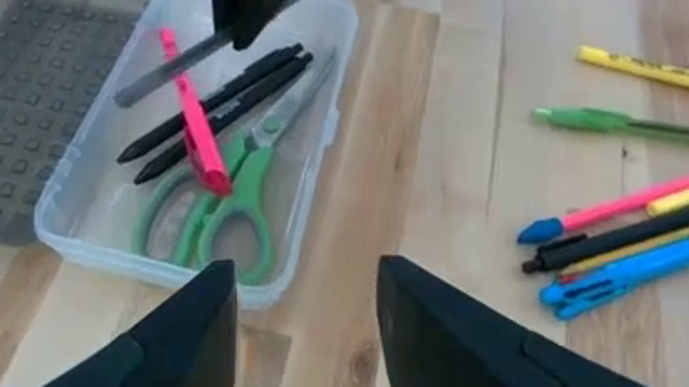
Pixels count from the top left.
Asked to hand over the right-hand one of the two as seen in the picture, which would you give, the blue pen at pixel (610, 281) or the green-handled scissors? Return JSON. -> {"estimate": "the blue pen"}
If we cropped this photo down to only its left half, would the pink pen at pixel (550, 226) still be in it? Return JSON. -> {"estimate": "no"}
Suppose the robot wants the blue pen at pixel (610, 281) to leave its view as fast as possible. Should it rotate the camera left or right? Return JSON. -> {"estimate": "left"}
If you stood behind the lens, would the grey pen at pixel (205, 49) be on your right compared to the pink pen at pixel (550, 226)? Return JSON. -> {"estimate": "no"}
